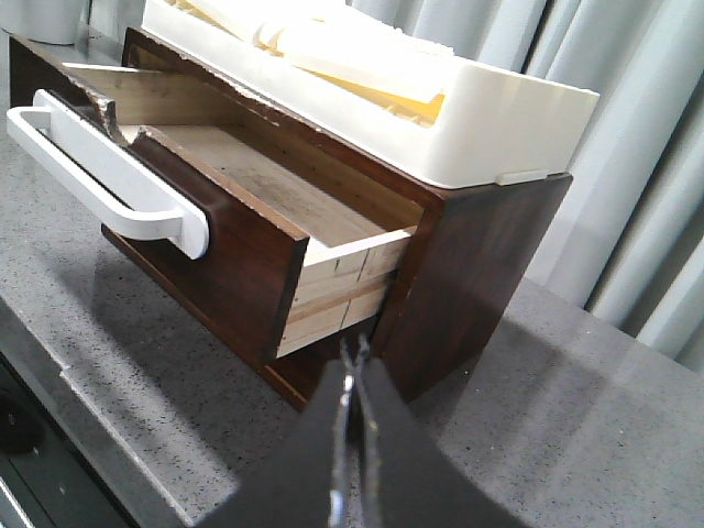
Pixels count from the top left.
Give me the range from the camera to the drawer at (235,248). Answer in m. -> 0.277 m.
What's the range from the camera to the white handle at (110,176) (m)? -> 0.329 m.
Which lies at a shorter distance from the camera: the point at (163,28) or the white tray at (440,122)? -> The white tray at (440,122).
